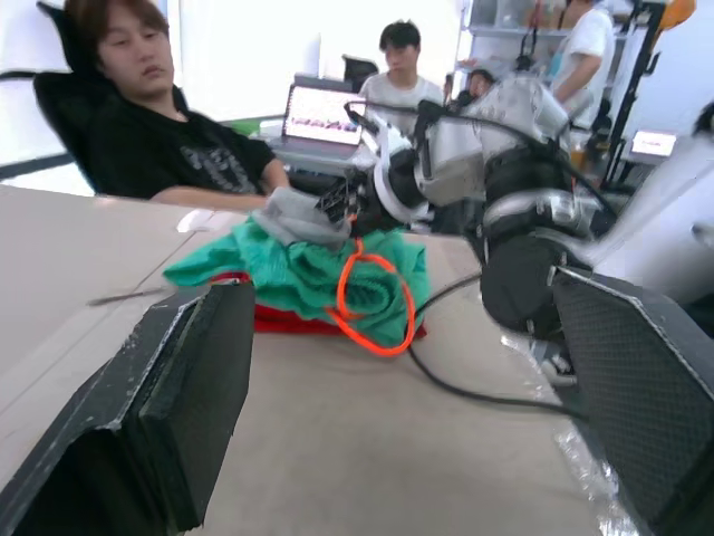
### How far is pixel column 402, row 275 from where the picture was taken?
43.6 cm

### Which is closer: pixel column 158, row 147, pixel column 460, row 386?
Pixel column 460, row 386

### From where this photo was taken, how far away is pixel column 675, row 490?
6.2 cm

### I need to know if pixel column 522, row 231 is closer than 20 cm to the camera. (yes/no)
No

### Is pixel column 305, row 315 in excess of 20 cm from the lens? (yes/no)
Yes

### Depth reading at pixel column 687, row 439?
6.0 cm

